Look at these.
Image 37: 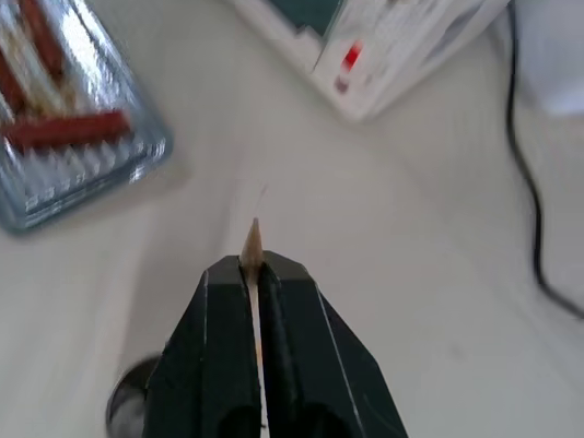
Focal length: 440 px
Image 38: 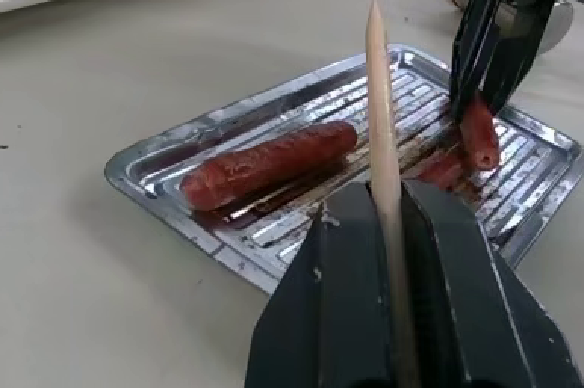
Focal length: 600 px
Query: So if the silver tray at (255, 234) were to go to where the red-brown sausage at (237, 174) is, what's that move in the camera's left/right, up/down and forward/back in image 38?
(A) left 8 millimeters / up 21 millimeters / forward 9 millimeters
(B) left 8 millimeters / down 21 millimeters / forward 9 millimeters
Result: A
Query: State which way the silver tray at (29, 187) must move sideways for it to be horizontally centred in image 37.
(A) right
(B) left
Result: A
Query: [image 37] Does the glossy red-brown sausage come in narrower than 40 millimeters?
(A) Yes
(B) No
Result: A
